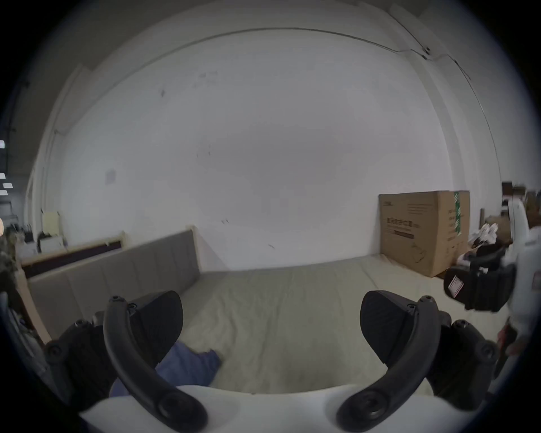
Is the surface at x=273, y=91 at less than 21 inches from the camera? True or false? false
Estimate the distance from the camera to the surface at x=364, y=140. about 43.1 inches
Can you estimate how far the surface at x=273, y=91 is from the surface at x=361, y=211? about 48.4 inches
Range to the surface at x=200, y=162? about 44.7 inches
